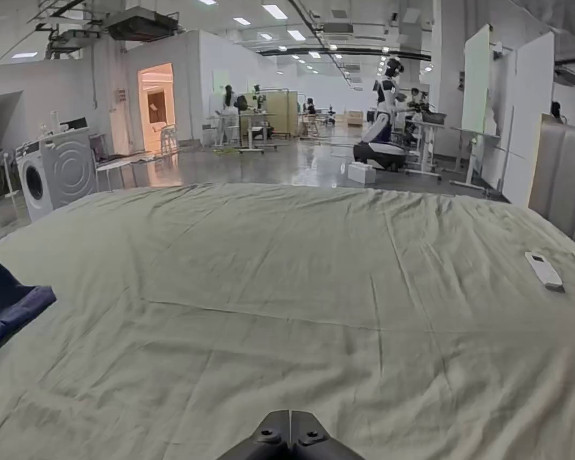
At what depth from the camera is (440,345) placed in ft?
1.098

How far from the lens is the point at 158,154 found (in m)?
6.397

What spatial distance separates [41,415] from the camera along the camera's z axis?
0.731 feet

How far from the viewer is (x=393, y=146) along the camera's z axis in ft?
12.691

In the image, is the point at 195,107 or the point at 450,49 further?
the point at 195,107

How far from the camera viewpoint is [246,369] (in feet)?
1.024

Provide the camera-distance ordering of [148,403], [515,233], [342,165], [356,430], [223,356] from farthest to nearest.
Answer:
[342,165]
[515,233]
[223,356]
[148,403]
[356,430]

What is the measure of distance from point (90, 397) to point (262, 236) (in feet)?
1.548

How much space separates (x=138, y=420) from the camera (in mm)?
240

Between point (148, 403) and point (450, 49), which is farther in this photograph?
point (450, 49)

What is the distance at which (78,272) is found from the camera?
537 mm

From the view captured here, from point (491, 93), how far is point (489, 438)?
170.48 inches

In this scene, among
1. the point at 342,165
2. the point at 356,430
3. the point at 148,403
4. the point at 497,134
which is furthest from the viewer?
the point at 342,165

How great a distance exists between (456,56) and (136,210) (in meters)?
6.050

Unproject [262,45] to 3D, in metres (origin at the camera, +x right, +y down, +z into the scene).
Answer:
(-0.635, -4.717, 6.867)

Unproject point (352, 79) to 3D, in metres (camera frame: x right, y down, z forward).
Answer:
(1.482, -3.586, 6.592)

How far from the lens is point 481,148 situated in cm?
366.3

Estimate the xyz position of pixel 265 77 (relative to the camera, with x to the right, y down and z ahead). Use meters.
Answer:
(-0.543, -3.805, 6.990)

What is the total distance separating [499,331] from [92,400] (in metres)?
0.542

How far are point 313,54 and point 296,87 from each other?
91.9cm

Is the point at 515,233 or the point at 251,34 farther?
the point at 251,34

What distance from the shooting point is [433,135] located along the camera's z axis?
14.012 feet

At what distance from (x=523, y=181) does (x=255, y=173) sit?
3196 millimetres
